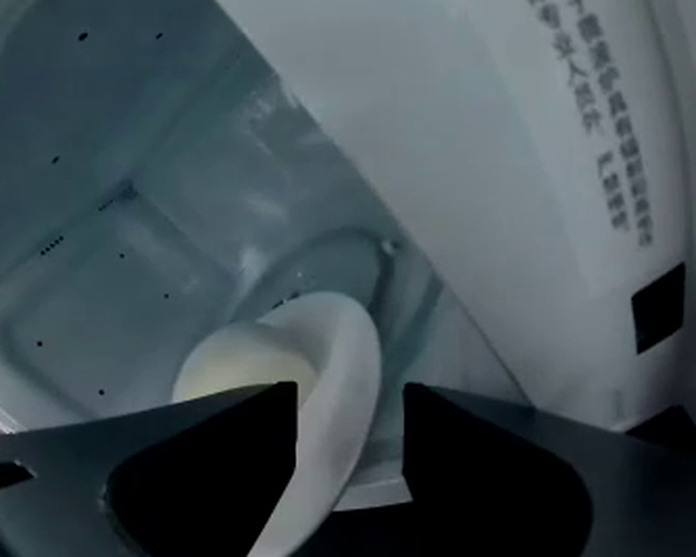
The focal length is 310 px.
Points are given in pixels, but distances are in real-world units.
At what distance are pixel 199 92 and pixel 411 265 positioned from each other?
9.22 inches

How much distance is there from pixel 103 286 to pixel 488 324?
0.33m

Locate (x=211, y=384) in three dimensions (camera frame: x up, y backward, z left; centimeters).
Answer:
(-5.1, -13.9, 6.3)

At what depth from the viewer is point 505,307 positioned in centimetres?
4.6

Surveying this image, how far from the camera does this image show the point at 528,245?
0.04 m

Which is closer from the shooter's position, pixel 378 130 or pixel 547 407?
pixel 378 130

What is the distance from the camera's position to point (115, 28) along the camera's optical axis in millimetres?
105

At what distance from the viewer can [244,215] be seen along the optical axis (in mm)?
340

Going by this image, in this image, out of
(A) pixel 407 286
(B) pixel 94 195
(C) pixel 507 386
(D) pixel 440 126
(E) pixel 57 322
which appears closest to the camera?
(D) pixel 440 126

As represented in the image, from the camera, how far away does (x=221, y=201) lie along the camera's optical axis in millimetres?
330

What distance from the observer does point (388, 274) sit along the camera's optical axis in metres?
0.18

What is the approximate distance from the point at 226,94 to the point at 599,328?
1.015 ft

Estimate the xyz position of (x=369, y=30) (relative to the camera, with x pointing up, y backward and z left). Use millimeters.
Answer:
(24, -25, -2)

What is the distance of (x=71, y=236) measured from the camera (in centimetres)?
23.3

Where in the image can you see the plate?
[276,366]

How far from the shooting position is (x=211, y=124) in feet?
0.87

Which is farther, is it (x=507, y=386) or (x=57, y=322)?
(x=57, y=322)

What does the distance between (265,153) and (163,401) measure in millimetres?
252
